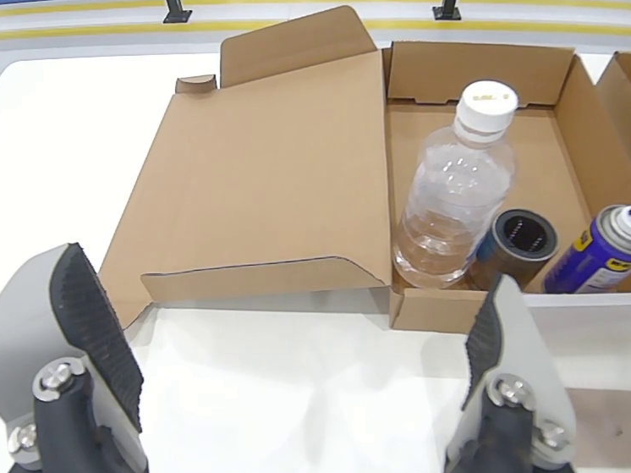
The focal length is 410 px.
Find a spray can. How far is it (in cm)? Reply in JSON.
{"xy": [621, 238], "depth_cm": 27.1}
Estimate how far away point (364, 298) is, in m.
0.363
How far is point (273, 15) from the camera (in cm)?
215.3
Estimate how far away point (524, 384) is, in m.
0.087
